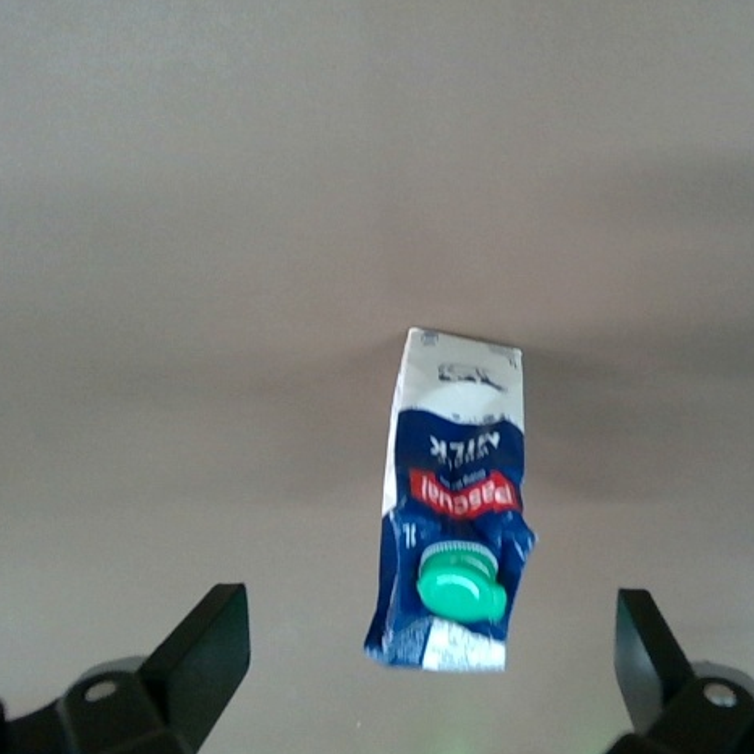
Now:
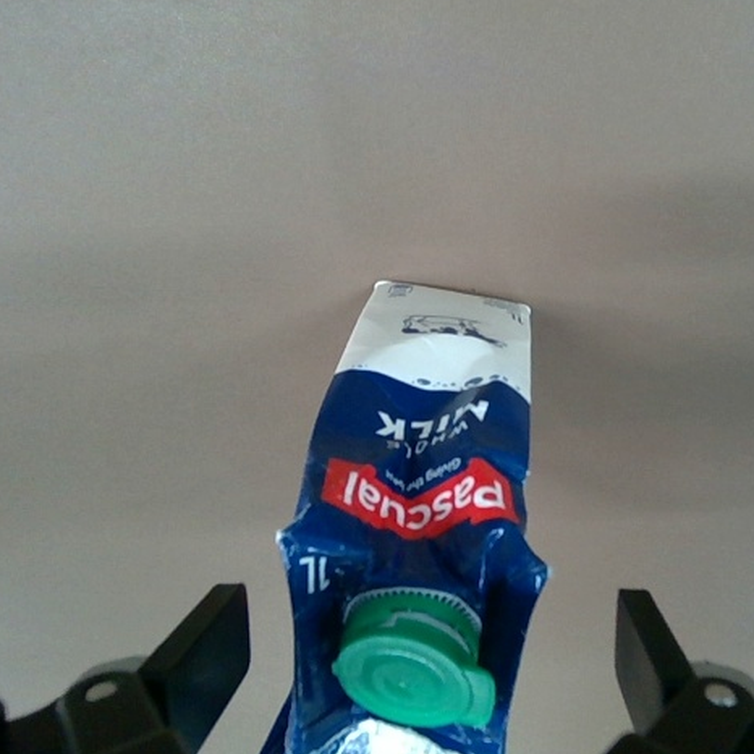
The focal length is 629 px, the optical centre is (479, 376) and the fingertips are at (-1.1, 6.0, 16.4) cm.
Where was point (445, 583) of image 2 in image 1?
[479, 542]
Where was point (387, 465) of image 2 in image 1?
[440, 473]
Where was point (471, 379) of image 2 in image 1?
[486, 415]
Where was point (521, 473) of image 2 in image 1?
[519, 478]
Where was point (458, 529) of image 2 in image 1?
[486, 515]
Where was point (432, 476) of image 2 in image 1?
[468, 481]
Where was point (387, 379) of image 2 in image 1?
[433, 415]
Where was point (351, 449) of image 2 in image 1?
[418, 462]
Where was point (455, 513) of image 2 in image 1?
[484, 506]
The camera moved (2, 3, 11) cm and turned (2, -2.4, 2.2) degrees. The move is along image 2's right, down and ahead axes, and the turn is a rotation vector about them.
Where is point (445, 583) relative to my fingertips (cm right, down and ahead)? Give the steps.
Match in image 1: (479, 542)
Lens distortion: small
Corrected for the turn = (479, 542) rotated by (-2, 2.4, -2.2) degrees = (512, 565)
Shift in x = 512 - 445 = 67 px
Pixels from centre = 512 - 479 = 33 px
Depth = (focal length * move right - pixels from centre * move ahead) / shift = (629 * 2 - 33 * 11) / 67 = (1258 - 363) / 67 = 895 / 67 = 13.4 cm
Right of the camera = (x - centre x) * depth / focal length = (445 - 479) * 13.4 / 629 = -0.7 cm
Down from the camera = (y - centre y) * depth / focal length = (583 - 376) * 13.4 / 629 = 4.4 cm
From the fingertips = (right, down, depth) - fingertips = (-0.7, 4.4, 13.4) - (-1.1, 6.0, 16.4) = (0.4, -1.6, -3.0) cm
Is that point where the fingertips would close? no
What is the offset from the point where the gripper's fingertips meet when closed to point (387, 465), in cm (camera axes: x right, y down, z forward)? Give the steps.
Match in image 1: (440, 473)
Lens distortion: small
Corrected for the turn = (440, 473) rotated by (-2, 2.4, -2.2) degrees = (470, 496)
Shift in x = 470 - 387 = 83 px
Pixels from centre = 470 - 479 = -9 px
Depth = (focal length * move right - pixels from centre * move ahead) / shift = (629 * 2 - (-9) * 11) / 83 = (1258 - (-99)) / 83 = 1357 / 83 = 16.3 cm
Right of the camera = (x - centre x) * depth / focal length = (387 - 479) * 16.3 / 629 = -2.4 cm
Down from the camera = (y - centre y) * depth / focal length = (465 - 376) * 16.3 / 629 = 2.3 cm
From the fingertips = (right, down, depth) - fingertips = (-2.4, 2.3, 16.3) - (-1.1, 6.0, 16.4) = (-1.3, -3.7, -0.1) cm
Is that point where the fingertips would close? no
